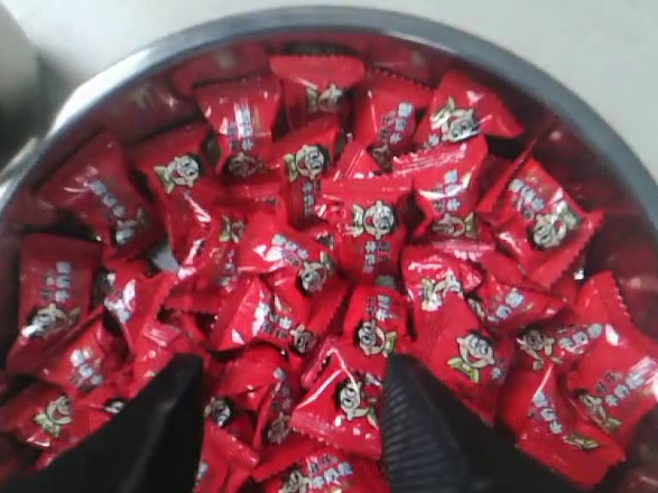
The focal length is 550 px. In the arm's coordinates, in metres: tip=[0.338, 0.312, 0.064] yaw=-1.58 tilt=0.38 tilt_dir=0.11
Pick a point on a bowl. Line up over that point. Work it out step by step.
Bowl: pixel (128, 100)
Where the gripper would land: (300, 347)
Gap right in the picture ≈ -0.056 m
Gap up in the picture ≈ 0.077 m
Picture right, in the arm's axes = (cos(yaw), sin(yaw)) = (cos(-1.58), sin(-1.58)) = (-0.009, -1.000)
Picture up, in the arm's axes = (-sin(yaw), cos(yaw)) = (1.000, -0.009)
Move = gap right × picture right + gap up × picture up = -0.056 × (-0.009, -1.000) + 0.077 × (1.000, -0.009) = (0.078, 0.055) m
Goal = tip + move = (0.338, 0.312) + (0.078, 0.055) = (0.416, 0.367) m
Distance to move = √(0.078² + 0.055²) = 0.095 m
Already lined up (within 0.02 m)? 0.095 ≥ 0.02, so no
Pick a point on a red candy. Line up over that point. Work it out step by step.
Red candy: pixel (315, 81)
Where the gripper would land: (300, 347)
Gap right in the picture ≈ 0.003 m
Gap up in the picture ≈ 0.086 m
Picture right, in the arm's axes = (cos(yaw), sin(yaw)) = (cos(-1.58), sin(-1.58)) = (-0.009, -1.000)
Picture up, in the arm's axes = (-sin(yaw), cos(yaw)) = (1.000, -0.009)
Move = gap right × picture right + gap up × picture up = 0.003 × (-0.009, -1.000) + 0.086 × (1.000, -0.009) = (0.086, -0.004) m
Goal = tip + move = (0.338, 0.312) + (0.086, -0.004) = (0.424, 0.308) m
Distance to move = √(0.086² + (-0.004)²) = 0.086 m
Already lined up (within 0.02 m)? 0.086 ≥ 0.02, so no
